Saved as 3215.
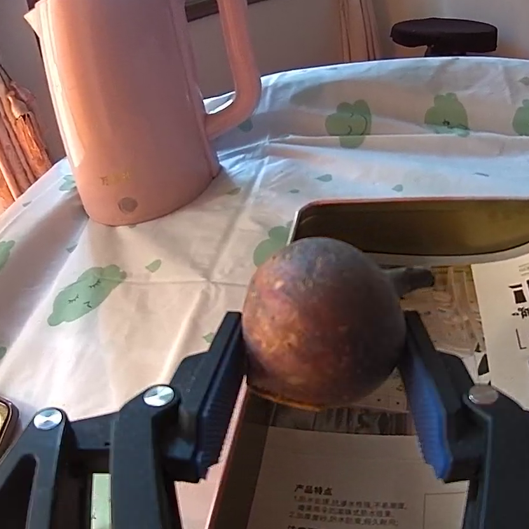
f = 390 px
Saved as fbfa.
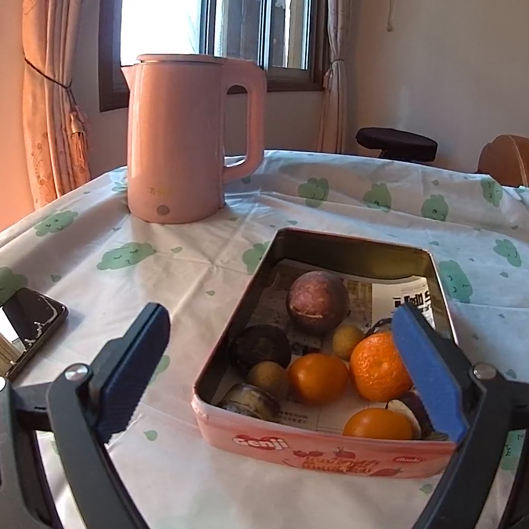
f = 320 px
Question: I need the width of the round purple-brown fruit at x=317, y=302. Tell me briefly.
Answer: Maybe 47 mm.

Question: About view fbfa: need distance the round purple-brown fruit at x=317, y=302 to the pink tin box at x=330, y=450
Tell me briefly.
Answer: Straight line: 110 mm.

